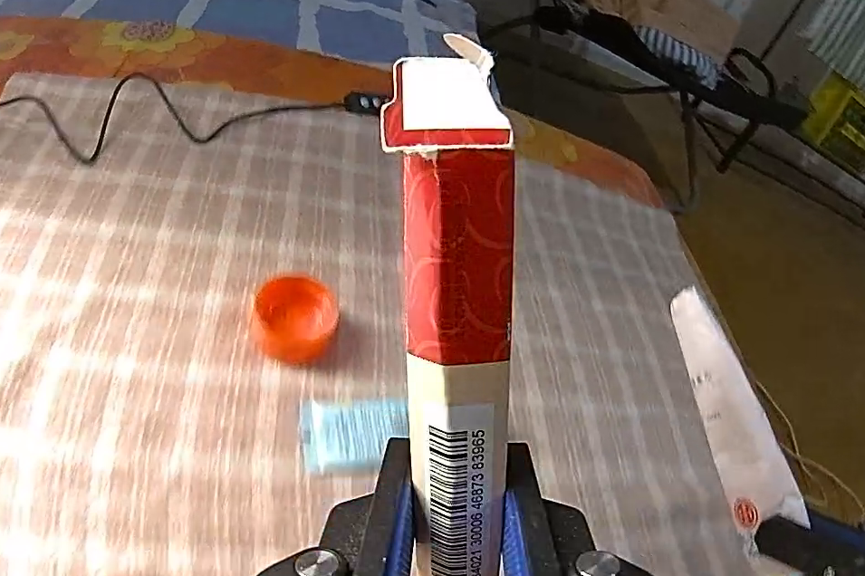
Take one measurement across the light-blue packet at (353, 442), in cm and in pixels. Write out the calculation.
Actual size ≈ 3.8 cm
Edge pixels: (352, 400), (354, 473)
Size in pixels = sqrt((354 - 352)^2 + (473 - 400)^2) = 73 px
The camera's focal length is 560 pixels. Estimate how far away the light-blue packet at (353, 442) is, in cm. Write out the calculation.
Depth = focal length * actual size / size in pixels = 560 * 3.8 / 73 = 29.2 cm
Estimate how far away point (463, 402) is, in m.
0.095
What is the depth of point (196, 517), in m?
0.222
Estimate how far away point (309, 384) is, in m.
0.290
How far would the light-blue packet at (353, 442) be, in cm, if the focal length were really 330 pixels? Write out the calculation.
Depth = focal length * actual size / size in pixels = 330 * 3.8 / 73 = 17.2 cm
